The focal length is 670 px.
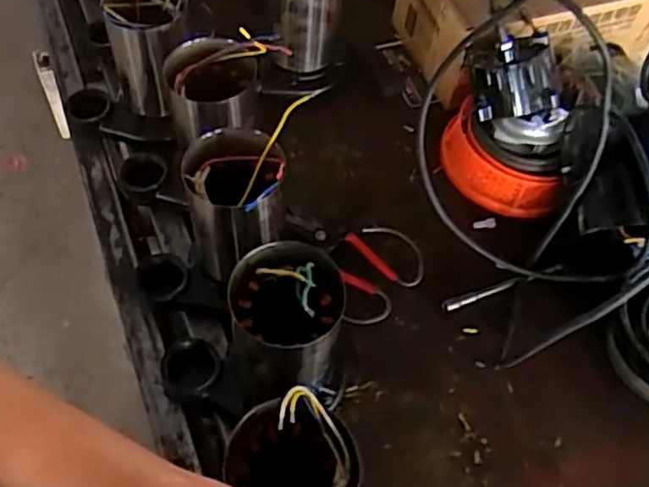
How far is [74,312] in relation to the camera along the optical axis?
1.64 metres

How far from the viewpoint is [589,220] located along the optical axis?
0.70 m

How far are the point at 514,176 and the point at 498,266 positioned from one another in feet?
0.35

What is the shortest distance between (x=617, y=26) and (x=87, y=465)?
2.601ft

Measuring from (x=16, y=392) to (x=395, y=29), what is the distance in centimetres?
75.2

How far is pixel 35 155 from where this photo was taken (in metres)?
1.70

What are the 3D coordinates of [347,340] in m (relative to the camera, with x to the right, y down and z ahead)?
(0.022, 0.096, 0.676)

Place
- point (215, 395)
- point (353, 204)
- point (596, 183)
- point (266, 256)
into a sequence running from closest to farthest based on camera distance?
point (266, 256), point (215, 395), point (596, 183), point (353, 204)

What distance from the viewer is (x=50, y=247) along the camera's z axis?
1.69 m

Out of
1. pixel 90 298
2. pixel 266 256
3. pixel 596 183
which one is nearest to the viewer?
pixel 266 256

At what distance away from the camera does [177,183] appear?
0.75 meters

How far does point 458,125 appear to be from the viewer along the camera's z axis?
81.0cm

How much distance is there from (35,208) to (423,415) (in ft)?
4.49

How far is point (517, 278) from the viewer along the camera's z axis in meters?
0.73

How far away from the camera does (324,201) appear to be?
781mm

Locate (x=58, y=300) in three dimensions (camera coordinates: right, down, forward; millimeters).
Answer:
(-679, 144, 1669)

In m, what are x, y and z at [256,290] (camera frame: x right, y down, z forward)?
(-0.057, 0.038, 0.558)

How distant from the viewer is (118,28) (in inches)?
26.08

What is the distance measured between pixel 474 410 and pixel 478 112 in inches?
12.63

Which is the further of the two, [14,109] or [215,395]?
[14,109]

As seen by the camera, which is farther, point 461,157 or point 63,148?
point 63,148

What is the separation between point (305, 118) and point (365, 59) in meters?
0.14
